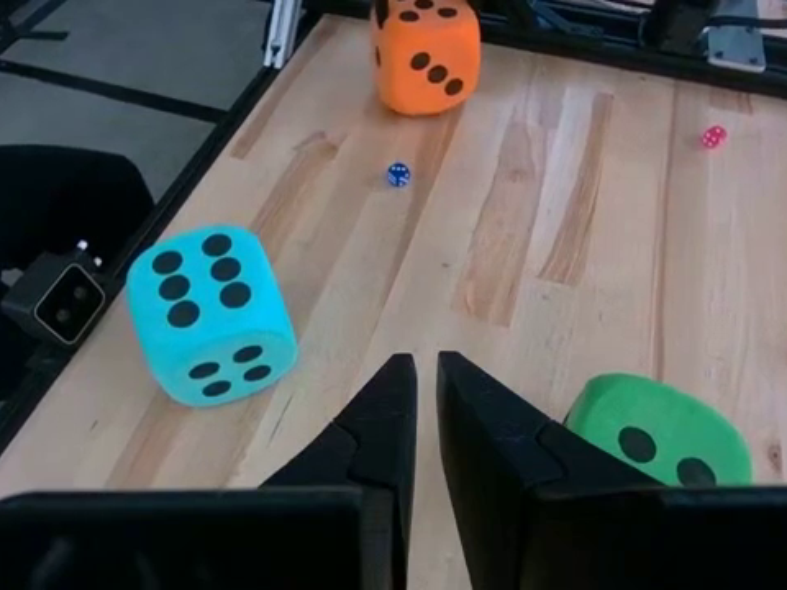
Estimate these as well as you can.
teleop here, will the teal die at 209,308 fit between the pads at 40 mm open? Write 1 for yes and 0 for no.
0
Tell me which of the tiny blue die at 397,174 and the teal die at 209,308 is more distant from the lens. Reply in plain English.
Between the tiny blue die at 397,174 and the teal die at 209,308, the greater distance from the camera belongs to the tiny blue die.
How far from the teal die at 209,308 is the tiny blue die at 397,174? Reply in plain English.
In the real scene, the tiny blue die at 397,174 and the teal die at 209,308 are separated by 212 mm, point to point.
